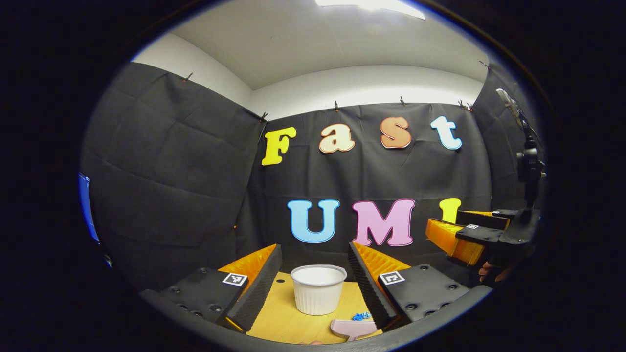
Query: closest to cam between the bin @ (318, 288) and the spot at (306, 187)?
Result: the bin @ (318, 288)
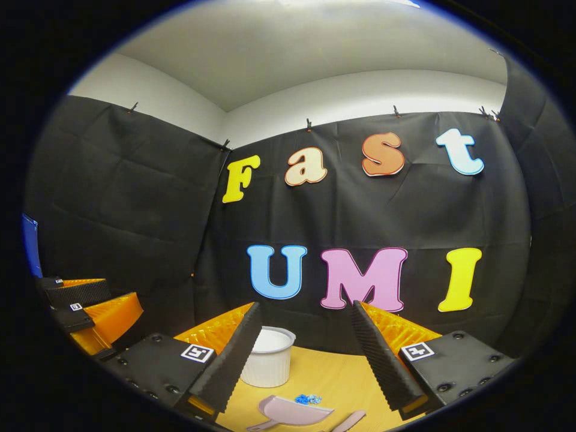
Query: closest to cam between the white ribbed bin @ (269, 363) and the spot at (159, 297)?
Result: the white ribbed bin @ (269, 363)
